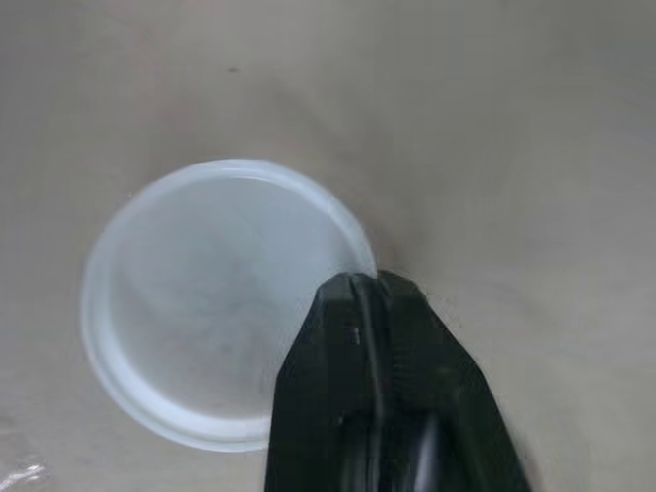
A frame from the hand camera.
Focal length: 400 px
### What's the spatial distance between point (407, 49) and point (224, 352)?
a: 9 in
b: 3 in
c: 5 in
b

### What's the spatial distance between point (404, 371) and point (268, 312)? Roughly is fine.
2 in.

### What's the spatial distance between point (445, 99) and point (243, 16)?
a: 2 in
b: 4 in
a

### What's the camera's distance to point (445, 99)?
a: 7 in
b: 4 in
b

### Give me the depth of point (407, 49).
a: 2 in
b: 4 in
b

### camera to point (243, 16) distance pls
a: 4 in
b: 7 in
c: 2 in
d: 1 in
a

